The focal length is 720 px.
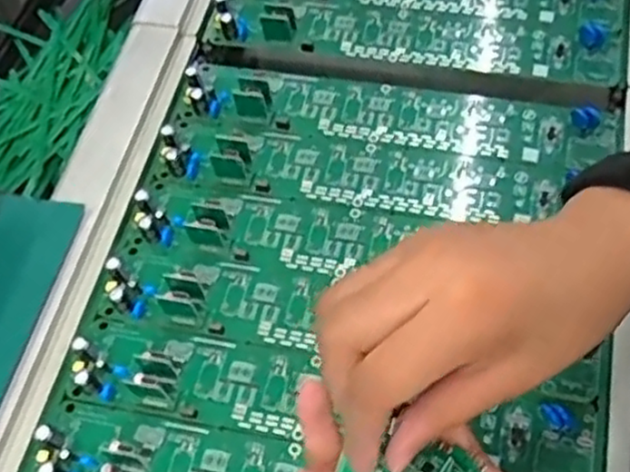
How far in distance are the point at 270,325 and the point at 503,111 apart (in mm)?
203

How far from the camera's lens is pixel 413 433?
0.26 meters

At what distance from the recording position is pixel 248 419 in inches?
14.88

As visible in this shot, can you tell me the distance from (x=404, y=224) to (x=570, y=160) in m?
0.11

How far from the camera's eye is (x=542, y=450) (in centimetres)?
34.9

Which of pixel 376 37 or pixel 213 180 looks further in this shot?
pixel 376 37

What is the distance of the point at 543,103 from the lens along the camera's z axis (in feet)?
1.51

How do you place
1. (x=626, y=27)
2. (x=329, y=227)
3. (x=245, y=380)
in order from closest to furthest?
(x=245, y=380), (x=329, y=227), (x=626, y=27)

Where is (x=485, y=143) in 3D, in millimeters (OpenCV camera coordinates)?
(107, -58, 448)

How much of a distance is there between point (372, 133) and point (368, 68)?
58 mm

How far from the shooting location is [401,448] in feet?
0.85

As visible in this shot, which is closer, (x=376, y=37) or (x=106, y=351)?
(x=106, y=351)

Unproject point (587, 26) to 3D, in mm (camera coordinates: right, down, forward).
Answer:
(182, -140, 478)

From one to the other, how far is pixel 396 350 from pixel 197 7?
0.37 m

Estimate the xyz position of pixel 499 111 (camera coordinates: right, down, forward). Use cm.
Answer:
(11.8, -8.0, 45.9)

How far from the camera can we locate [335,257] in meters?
0.42

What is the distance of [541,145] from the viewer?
441 millimetres

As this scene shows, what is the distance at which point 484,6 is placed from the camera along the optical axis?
1.656 ft

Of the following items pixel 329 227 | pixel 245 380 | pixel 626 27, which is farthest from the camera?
pixel 626 27

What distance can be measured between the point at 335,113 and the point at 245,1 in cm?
11.7

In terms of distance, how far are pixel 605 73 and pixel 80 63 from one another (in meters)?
0.41

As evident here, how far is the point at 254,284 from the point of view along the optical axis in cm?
41.7

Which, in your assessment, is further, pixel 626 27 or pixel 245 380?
pixel 626 27
